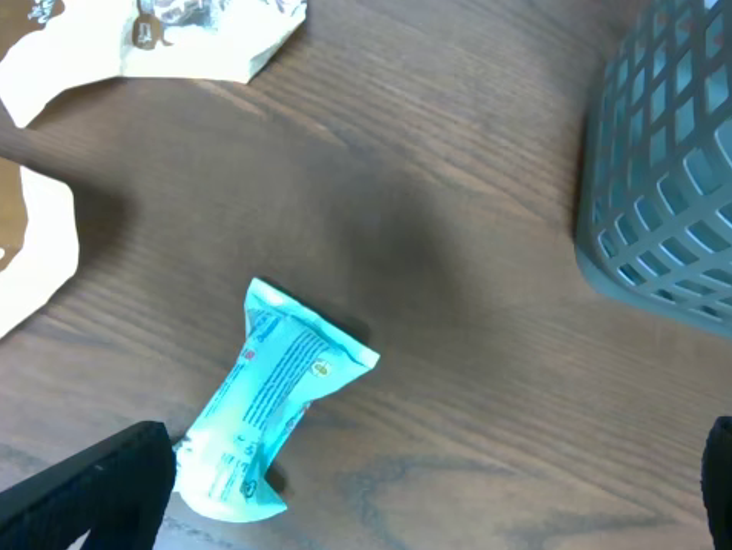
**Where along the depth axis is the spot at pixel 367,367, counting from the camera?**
27.9 centimeters

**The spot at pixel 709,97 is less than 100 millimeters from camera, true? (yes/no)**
no

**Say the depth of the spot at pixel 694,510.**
30.8 centimeters

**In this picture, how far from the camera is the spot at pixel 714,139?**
21.3 centimeters

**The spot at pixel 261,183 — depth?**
34.1 centimeters

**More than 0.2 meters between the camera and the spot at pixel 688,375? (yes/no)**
yes

